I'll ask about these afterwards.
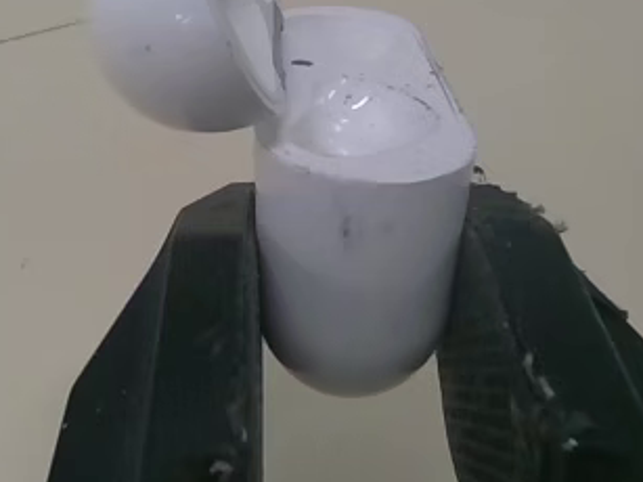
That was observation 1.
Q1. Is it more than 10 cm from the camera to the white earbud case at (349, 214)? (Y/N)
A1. N

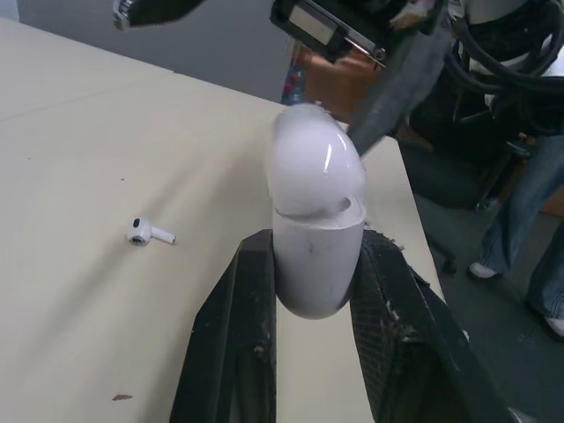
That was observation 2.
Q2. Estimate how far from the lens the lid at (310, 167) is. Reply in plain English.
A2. In camera coordinates, the lid at (310, 167) has a depth of 6.7 cm.

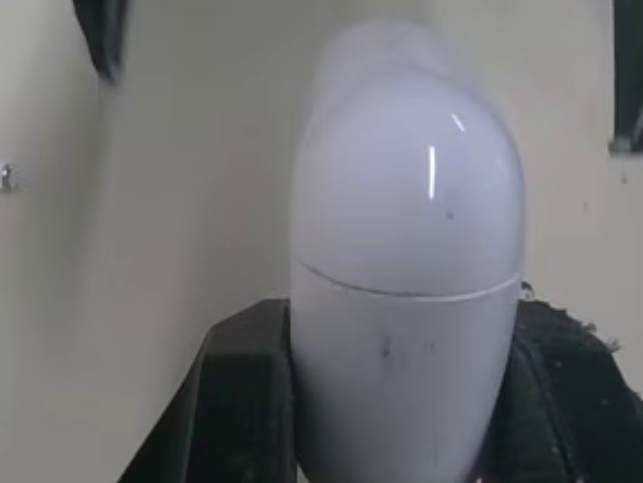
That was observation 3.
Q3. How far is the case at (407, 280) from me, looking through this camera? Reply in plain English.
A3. Relative to the camera, the case at (407, 280) sits at a depth of 6.8 cm.

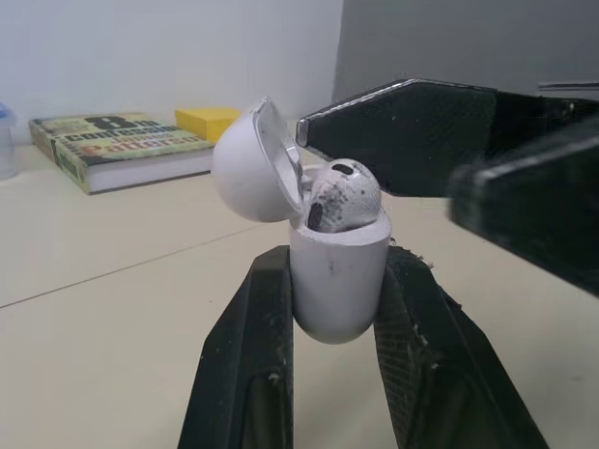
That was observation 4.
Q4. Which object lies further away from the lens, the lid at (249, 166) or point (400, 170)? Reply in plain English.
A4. Ranking the lid at (249, 166) and point (400, 170) by depth, the farther comes out as point (400, 170).

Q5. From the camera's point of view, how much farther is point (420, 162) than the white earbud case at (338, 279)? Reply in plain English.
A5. Point (420, 162) is more remote from the camera than the white earbud case at (338, 279) by 2.3 cm.

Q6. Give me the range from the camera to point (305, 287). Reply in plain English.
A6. The range from the camera to point (305, 287) is 7.5 cm.

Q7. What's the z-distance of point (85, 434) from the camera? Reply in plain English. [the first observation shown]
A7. Point (85, 434) lies at roughly 6.4 cm from the camera.

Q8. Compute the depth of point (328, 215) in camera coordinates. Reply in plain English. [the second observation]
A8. Point (328, 215) lies at roughly 6.9 cm from the camera.

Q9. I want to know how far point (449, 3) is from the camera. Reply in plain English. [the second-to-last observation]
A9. Point (449, 3) appears at a camera distance of 24.3 cm.

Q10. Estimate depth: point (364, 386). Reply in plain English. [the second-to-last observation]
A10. The estimated depth of point (364, 386) from the camera is 7.2 cm.

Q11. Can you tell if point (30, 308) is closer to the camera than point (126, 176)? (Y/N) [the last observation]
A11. Y

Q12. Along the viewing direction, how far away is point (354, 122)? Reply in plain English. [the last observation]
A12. Point (354, 122) is at a depth of 8.6 cm.

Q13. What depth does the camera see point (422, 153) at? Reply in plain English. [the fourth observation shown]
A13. Along the camera's viewing axis, point (422, 153) is 9.4 cm out.

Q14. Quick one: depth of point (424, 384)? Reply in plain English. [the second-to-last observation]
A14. Measured from the camera, point (424, 384) is 7.2 cm away.

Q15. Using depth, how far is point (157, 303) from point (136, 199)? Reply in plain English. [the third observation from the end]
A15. Taking depth into account, point (157, 303) and point (136, 199) are 9.8 cm apart.

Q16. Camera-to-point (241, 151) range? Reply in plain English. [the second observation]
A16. The distance from the camera to point (241, 151) comes out to 36.6 cm.

